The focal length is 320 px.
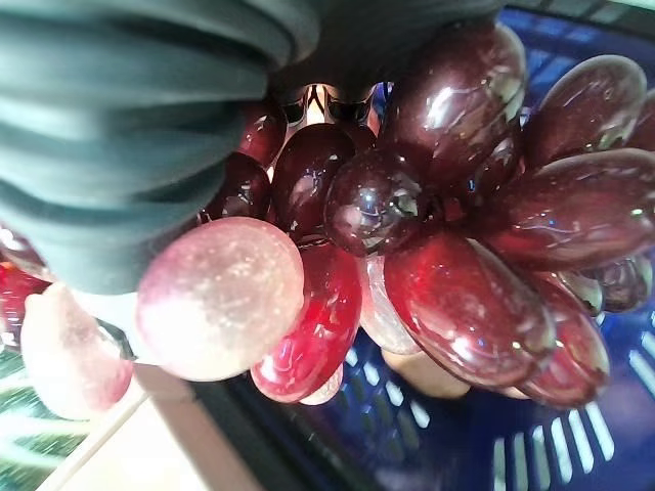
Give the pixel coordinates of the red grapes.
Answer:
[461, 285]

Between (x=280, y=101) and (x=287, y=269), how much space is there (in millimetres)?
61

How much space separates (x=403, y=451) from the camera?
0.289 m

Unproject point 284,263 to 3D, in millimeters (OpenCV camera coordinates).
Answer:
(-6, 0, 66)

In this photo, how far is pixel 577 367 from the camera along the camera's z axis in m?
0.067

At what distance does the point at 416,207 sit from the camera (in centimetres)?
6.5

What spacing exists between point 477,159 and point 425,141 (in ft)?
0.040

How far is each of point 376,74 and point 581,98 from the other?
4.4 cm

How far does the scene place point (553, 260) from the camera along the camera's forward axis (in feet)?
0.205

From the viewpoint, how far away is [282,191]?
0.081m

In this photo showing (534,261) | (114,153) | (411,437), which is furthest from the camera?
(411,437)

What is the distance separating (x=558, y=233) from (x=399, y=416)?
0.308 m

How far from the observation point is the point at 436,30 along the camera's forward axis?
0.063 metres

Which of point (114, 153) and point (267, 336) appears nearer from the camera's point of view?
point (114, 153)

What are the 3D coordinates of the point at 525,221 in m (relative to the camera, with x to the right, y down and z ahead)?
(0.042, -0.008, 0.064)

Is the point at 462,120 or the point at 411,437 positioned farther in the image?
the point at 411,437

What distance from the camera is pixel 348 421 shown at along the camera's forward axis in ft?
0.963

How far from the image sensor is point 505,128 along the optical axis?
0.064 meters
